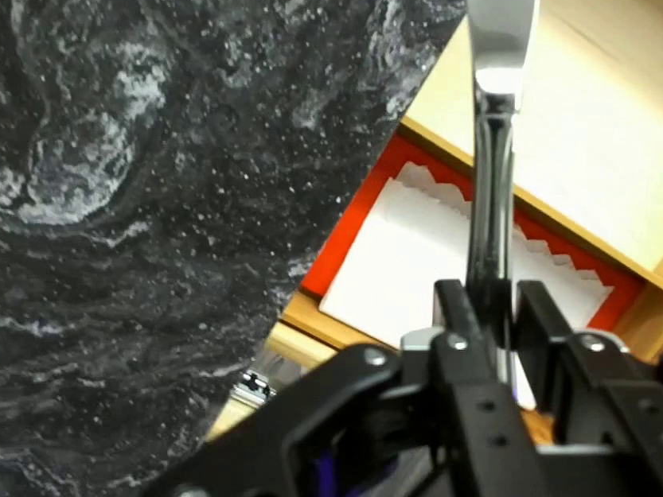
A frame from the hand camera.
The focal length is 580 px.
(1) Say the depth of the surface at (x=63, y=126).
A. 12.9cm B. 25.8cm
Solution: B. 25.8cm
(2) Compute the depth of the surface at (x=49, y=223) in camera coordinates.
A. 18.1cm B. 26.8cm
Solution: B. 26.8cm
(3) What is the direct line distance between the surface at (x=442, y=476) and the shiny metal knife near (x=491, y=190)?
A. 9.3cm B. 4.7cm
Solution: A. 9.3cm
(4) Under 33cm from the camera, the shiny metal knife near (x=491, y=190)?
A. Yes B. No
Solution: A. Yes
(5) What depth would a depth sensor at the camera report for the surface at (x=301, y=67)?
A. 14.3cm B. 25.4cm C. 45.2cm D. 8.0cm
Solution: B. 25.4cm
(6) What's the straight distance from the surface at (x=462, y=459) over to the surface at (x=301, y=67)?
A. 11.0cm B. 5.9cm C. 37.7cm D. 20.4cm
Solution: D. 20.4cm
